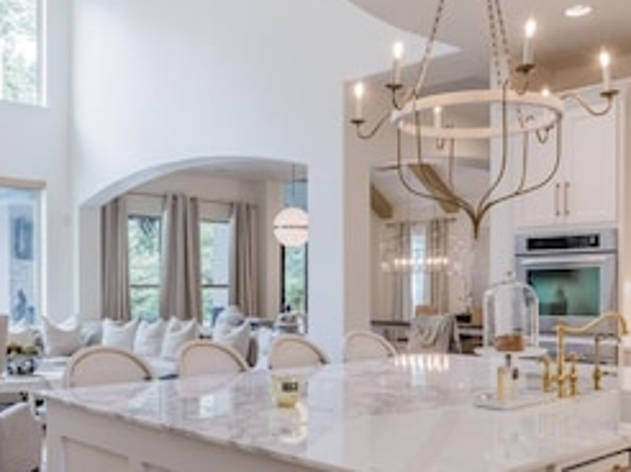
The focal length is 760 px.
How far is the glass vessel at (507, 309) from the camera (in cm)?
287.9
